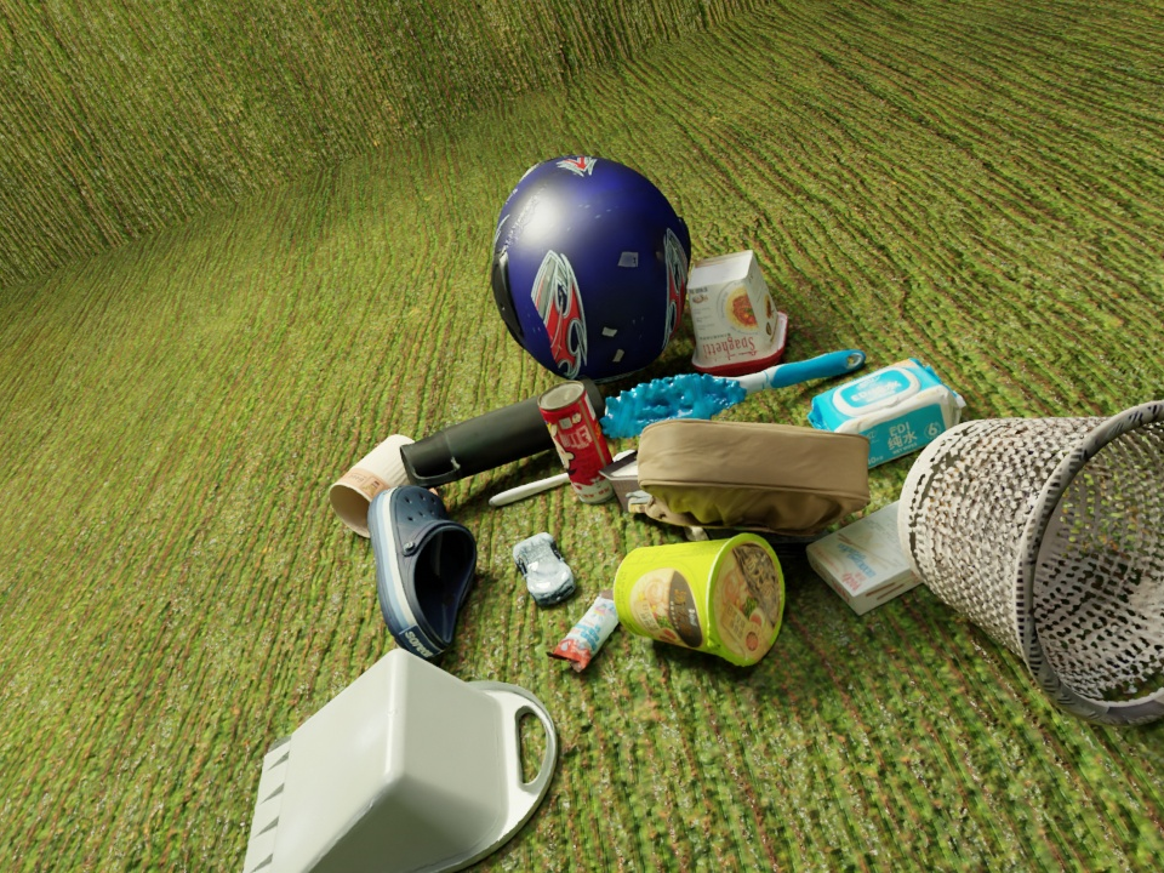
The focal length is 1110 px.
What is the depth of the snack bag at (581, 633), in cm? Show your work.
Edge pixels: (612, 590), (555, 658)
Real size across the line of sight ≈ 8.2 cm
Size in the image = √((612 - 555)² + (658 - 590)²) = 89 px
Depth = focal length · real size / size in the image = 1110 · 8.2 / 89 = 102.3 cm
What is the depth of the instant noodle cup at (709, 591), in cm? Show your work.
Edge pixels: (613, 597), (785, 597)
Real size across the line of sight ≈ 15.2 cm
Size in the image = 785 - 613 = 172 px
Depth = focal length · real size / size in the image = 1110 · 15.2 / 172 = 98.1 cm
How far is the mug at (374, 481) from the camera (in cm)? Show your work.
Edge pixels: (410, 438), (344, 523)
Real size across the line of sight ≈ 13.0 cm
Size in the image = √((410 - 344)² + (523 - 438)²) = 108 px
Depth = focal length · real size / size in the image = 1110 · 13.0 / 108 = 133.6 cm
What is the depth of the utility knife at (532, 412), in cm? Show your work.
Edge pixels: (464, 421), (603, 408)
Real size across the line of sight ≈ 18.0 cm
Size in the image = √((603 - 464)² + (421 - 408)²) = 140 px
Depth = focal length · real size / size in the image = 1110 · 18.0 / 140 = 142.7 cm
